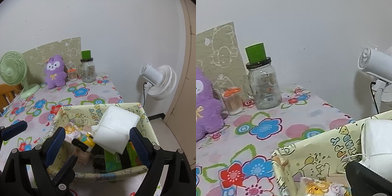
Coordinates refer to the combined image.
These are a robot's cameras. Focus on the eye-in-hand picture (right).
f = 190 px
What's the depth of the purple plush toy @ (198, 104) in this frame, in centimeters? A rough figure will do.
48

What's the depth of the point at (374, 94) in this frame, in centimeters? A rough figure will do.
70

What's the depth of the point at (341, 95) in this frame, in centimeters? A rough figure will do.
84

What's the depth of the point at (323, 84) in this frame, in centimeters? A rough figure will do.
78

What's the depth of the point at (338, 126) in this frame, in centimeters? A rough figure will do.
40

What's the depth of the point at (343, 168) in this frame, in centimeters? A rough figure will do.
23

